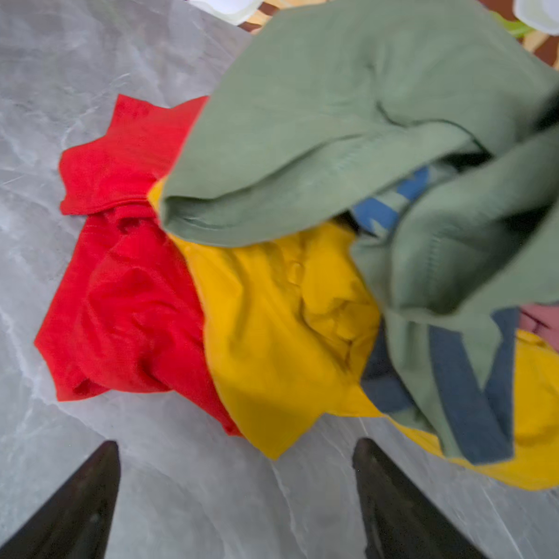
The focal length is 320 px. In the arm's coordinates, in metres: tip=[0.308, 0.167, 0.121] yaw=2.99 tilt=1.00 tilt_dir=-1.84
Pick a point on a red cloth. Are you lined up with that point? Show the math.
Red cloth: at (119, 336)
Where the gripper would land if lowered straight down: (197, 464)
Offset right in the picture ≈ -0.050 m
Offset up in the picture ≈ 0.058 m
Picture right, in the arm's axes = (cos(yaw), sin(yaw)) = (cos(2.99), sin(2.99)) = (-0.989, 0.151)
Picture up, in the arm's axes = (-sin(yaw), cos(yaw)) = (-0.151, -0.989)
Move = offset right × picture right + offset up × picture up = -0.050 × (-0.989, 0.151) + 0.058 × (-0.151, -0.989) = (0.041, -0.065) m
Goal = tip + move = (0.308, 0.167) + (0.041, -0.065) = (0.349, 0.102) m
Length of the move = √(0.041² + (-0.065)²) = 0.077 m
Lined up (within 0.02 m)? 0.077 ≥ 0.02, so no
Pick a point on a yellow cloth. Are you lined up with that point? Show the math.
Yellow cloth: at (289, 307)
Where the gripper would land if lowered straight down: (197, 464)
Offset right in the picture ≈ 0.043 m
Offset up in the picture ≈ 0.073 m
Picture right, in the arm's axes = (cos(yaw), sin(yaw)) = (cos(2.99), sin(2.99)) = (-0.989, 0.151)
Picture up, in the arm's axes = (-sin(yaw), cos(yaw)) = (-0.151, -0.989)
Move = offset right × picture right + offset up × picture up = 0.043 × (-0.989, 0.151) + 0.073 × (-0.151, -0.989) = (-0.054, -0.066) m
Goal = tip + move = (0.308, 0.167) + (-0.054, -0.066) = (0.254, 0.101) m
Length of the move = √((-0.054)² + (-0.066)²) = 0.085 m
Lined up (within 0.02 m)? 0.085 ≥ 0.02, so no
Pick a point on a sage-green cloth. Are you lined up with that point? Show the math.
Sage-green cloth: at (367, 88)
Where the gripper would land if lowered straight down: (197, 464)
Offset right in the picture ≈ 0.052 m
Offset up in the picture ≈ 0.129 m
Picture right, in the arm's axes = (cos(yaw), sin(yaw)) = (cos(2.99), sin(2.99)) = (-0.989, 0.151)
Picture up, in the arm's axes = (-sin(yaw), cos(yaw)) = (-0.151, -0.989)
Move = offset right × picture right + offset up × picture up = 0.052 × (-0.989, 0.151) + 0.129 × (-0.151, -0.989) = (-0.071, -0.120) m
Goal = tip + move = (0.308, 0.167) + (-0.071, -0.120) = (0.237, 0.047) m
Length of the move = √((-0.071)² + (-0.120)²) = 0.139 m
Lined up (within 0.02 m)? 0.139 ≥ 0.02, so no
